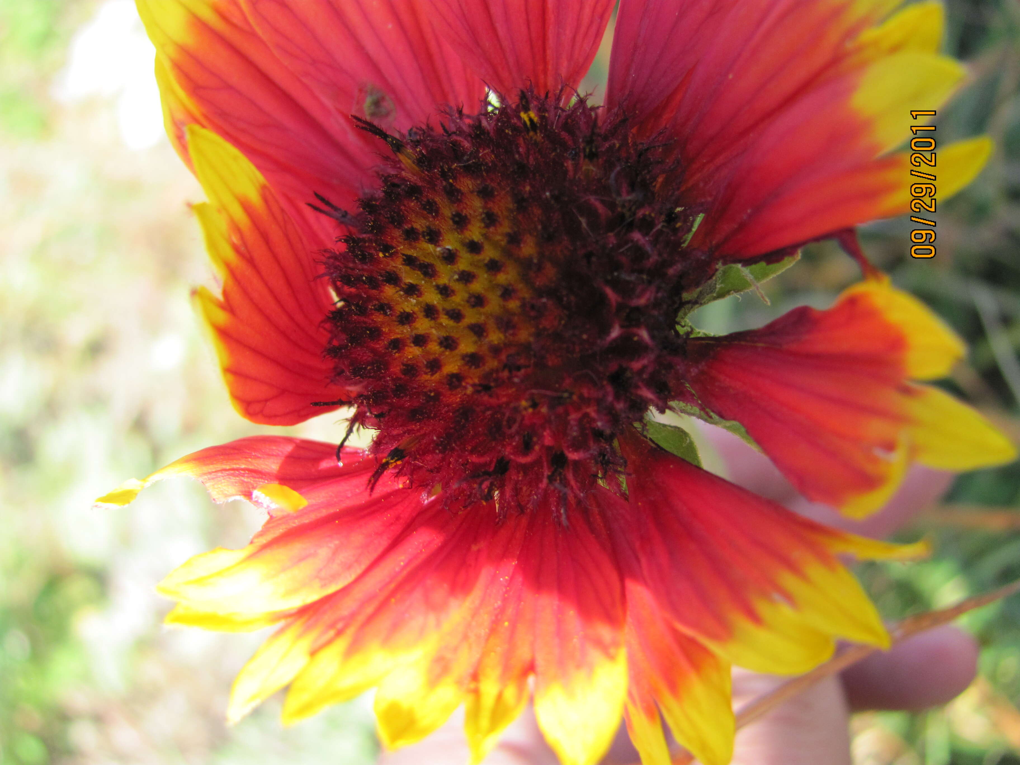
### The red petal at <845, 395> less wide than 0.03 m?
yes

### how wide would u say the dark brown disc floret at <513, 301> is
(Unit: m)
0.030 m

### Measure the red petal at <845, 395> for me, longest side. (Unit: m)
0.022 m

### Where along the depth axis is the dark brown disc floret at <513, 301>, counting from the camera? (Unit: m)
0.074 m

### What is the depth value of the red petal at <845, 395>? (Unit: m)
0.062 m

